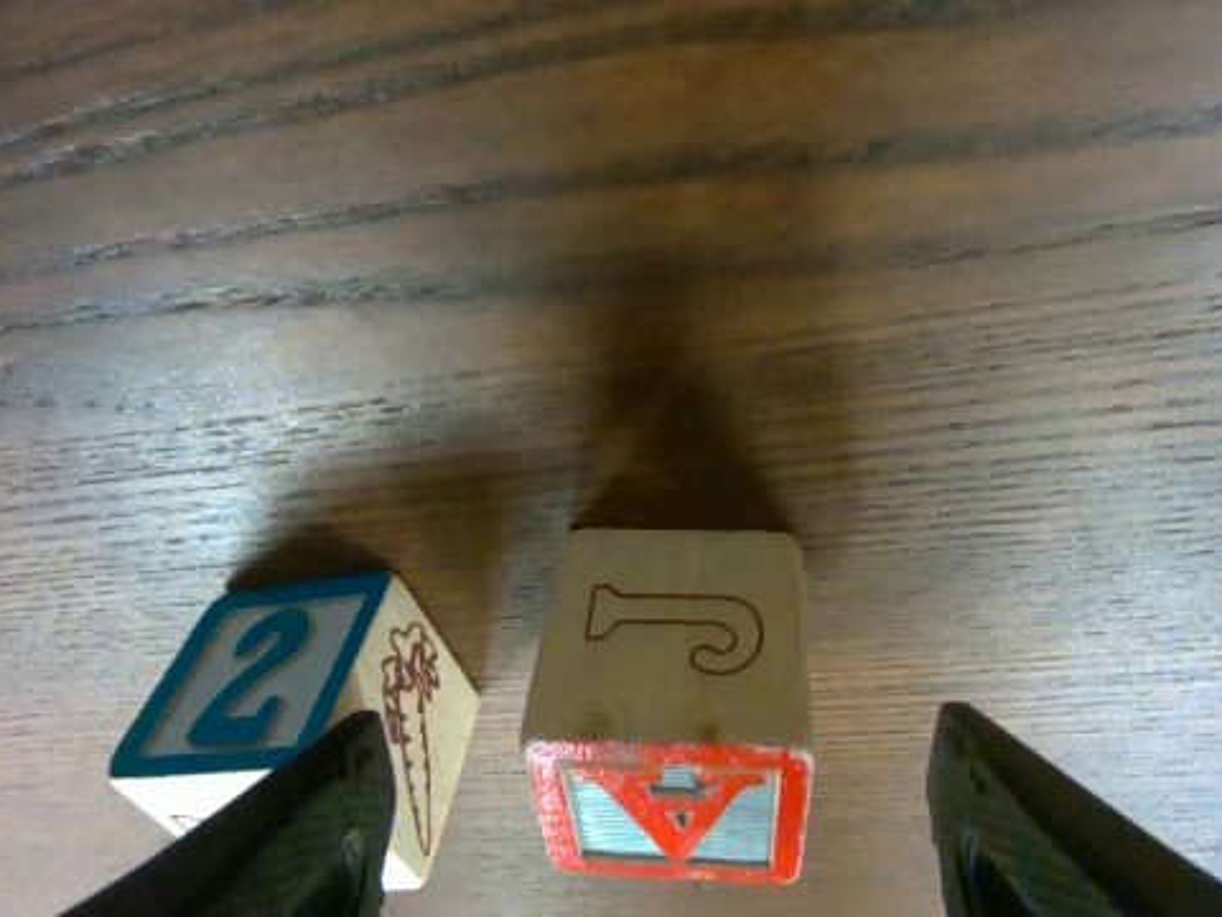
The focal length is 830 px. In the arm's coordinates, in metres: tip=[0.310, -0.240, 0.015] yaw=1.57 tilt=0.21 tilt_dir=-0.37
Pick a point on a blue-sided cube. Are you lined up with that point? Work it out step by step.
Blue-sided cube: pixel (271, 714)
Going straight down, the gripper lands at: (658, 752)
Offset right in the image: about -0.045 m
Offset up in the image: about 0.002 m
Image right, in the arm's axes = (cos(yaw), sin(yaw)) = (cos(1.57), sin(1.57)) = (0.001, 1.000)
Image up, in the arm's axes = (-sin(yaw), cos(yaw)) = (-1.000, 0.001)
Move = offset right * image right + offset up * image up = -0.045 * (0.001, 1.000) + 0.002 * (-1.000, 0.001) = (-0.002, -0.045) m
New position = tip + move = (0.310, -0.240) + (-0.002, -0.045) = (0.308, -0.285) m
Length of the move = sqrt((-0.002)^2 + (-0.045)^2) = 0.045 m
Lined up (within 0.02 m)? 0.045 >= 0.02, so no
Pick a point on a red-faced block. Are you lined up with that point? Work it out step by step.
Red-faced block: pixel (670, 640)
Going straight down, the gripper lands at: (658, 752)
Offset right in the image: about 0.001 m
Offset up in the image: about 0.014 m
Image right, in the arm's axes = (cos(yaw), sin(yaw)) = (cos(1.57), sin(1.57)) = (0.001, 1.000)
Image up, in the arm's axes = (-sin(yaw), cos(yaw)) = (-1.000, 0.001)
Move = offset right * image right + offset up * image up = 0.001 * (0.001, 1.000) + 0.014 * (-1.000, 0.001) = (-0.014, 0.001) m
New position = tip + move = (0.310, -0.240) + (-0.014, 0.001) = (0.296, -0.239) m
Length of the move = sqrt((-0.014)^2 + 0.001^2) = 0.014 m
Lined up (within 0.02 m)? 0.014 < 0.02, so yes
